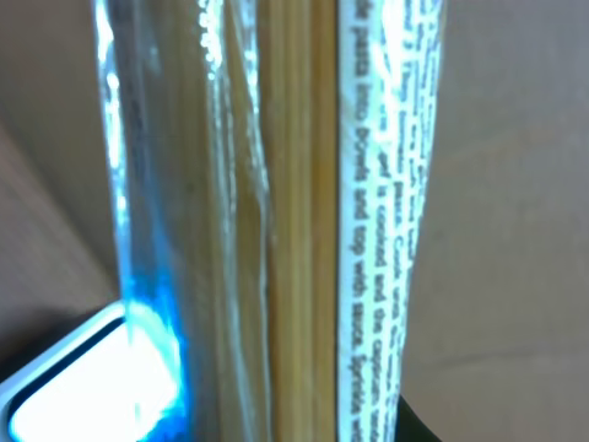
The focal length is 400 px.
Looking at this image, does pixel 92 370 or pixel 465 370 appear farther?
pixel 465 370

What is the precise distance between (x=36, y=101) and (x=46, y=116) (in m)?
0.012

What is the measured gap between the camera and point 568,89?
0.598 ft

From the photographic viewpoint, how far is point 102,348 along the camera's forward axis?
222mm

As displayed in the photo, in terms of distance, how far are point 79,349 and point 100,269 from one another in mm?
122

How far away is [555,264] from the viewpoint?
0.216m

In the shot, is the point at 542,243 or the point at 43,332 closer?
the point at 542,243

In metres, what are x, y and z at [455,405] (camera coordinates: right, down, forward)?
(0.113, 0.130, 0.277)

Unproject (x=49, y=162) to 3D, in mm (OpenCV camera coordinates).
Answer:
(-194, -46, 315)

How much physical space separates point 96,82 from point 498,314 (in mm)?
306

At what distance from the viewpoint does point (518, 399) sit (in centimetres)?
25.8

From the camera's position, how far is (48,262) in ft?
0.957

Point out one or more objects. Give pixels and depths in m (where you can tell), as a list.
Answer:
- packet (276, 210)
- white scanner (75, 393): 0.209 m

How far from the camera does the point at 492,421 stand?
0.272m

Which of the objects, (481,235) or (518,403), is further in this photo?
(518,403)

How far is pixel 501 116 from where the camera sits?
0.644ft

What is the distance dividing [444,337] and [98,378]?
20.9 centimetres

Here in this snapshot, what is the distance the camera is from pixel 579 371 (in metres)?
0.235
